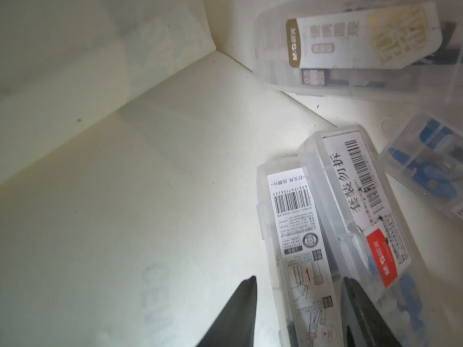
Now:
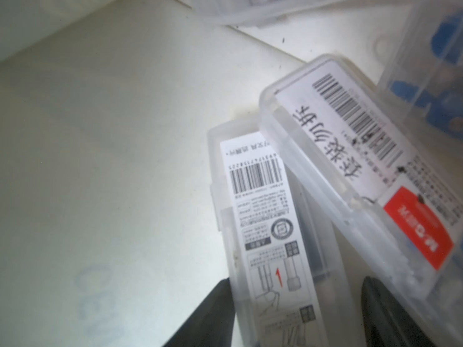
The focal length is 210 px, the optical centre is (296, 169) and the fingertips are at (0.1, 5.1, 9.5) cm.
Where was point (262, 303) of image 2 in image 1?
[295, 292]
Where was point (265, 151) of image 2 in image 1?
[299, 183]
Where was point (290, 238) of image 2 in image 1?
[316, 247]
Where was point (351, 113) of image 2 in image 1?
[362, 170]
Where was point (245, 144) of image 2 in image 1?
[285, 177]
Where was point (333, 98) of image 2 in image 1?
[354, 156]
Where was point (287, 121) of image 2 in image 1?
[325, 159]
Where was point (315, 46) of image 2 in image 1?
[342, 116]
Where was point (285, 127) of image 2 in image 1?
[324, 163]
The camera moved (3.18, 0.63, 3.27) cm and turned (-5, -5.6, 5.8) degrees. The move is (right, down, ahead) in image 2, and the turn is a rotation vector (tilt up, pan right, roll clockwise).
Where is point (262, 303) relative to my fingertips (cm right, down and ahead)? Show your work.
Match in image 1: (295, 292)
Lens distortion: small
With the camera's turn undone = (295, 292) rotated by (5, 5.6, -5.8) degrees = (326, 268)
Parallax in x = 326 - 262 = 64 px
Pixels from centre = 326 - 296 = 30 px
Depth = (focal length × move right - pixels from centre × move ahead) / parallax = (210 × 3.18 - 30 × 3.27) / 64 = (667.8 - 98.1) / 64 = 569.7 / 64 = 8.9 cm
Right of the camera ≈ -1.5 cm
Down from the camera ≈ 5.3 cm
From the fingertips = (right, down, depth) - fingertips = (-1.5, 5.3, 8.9) - (0.1, 5.1, 9.5) = (-1.6, 0.2, -0.6) cm
Is that point where the fingertips would close? yes
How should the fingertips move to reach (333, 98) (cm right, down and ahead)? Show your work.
Match in image 1: (354, 156)
Lens distortion: small
With the camera's turn undone = (354, 156) rotated by (5, 5.6, -5.8) degrees = (375, 130)
Parallax in x = 375 - 333 = 42 px
Pixels from centre = 375 - 296 = 79 px
Depth = (focal length × move right - pixels from centre × move ahead) / parallax = (210 × 3.18 - 79 × 3.27) / 42 = (667.8 - 258.33) / 42 = 409.47 / 42 = 9.7 cm
Right of the camera ≈ 1.7 cm
Down from the camera ≈ -3.1 cm
From the fingertips = (right, down, depth) - fingertips = (1.7, -3.1, 9.7) - (0.1, 5.1, 9.5) = (1.6, -8.2, 0.2) cm
Is that point where the fingertips would close? no
